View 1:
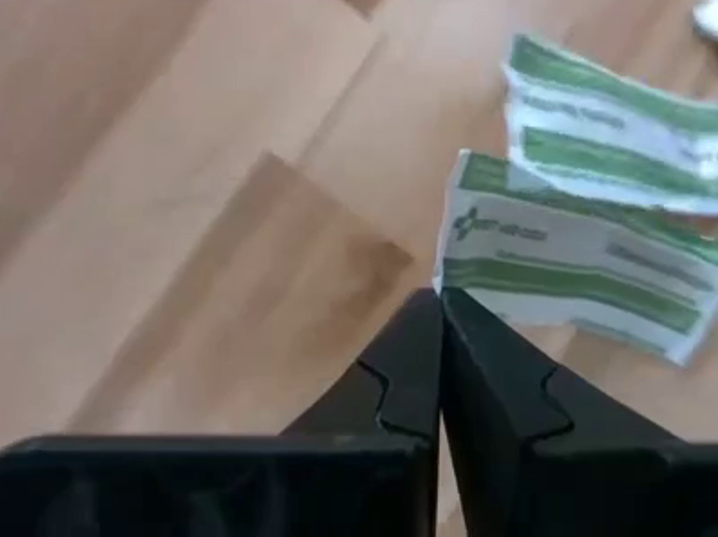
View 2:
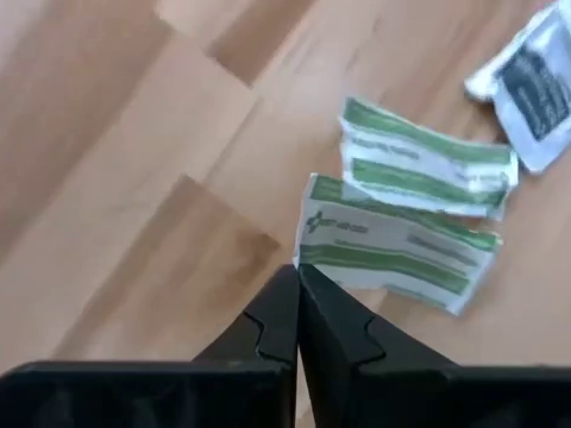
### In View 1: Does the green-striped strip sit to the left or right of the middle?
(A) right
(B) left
(A) right

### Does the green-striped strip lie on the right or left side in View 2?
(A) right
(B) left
(A) right

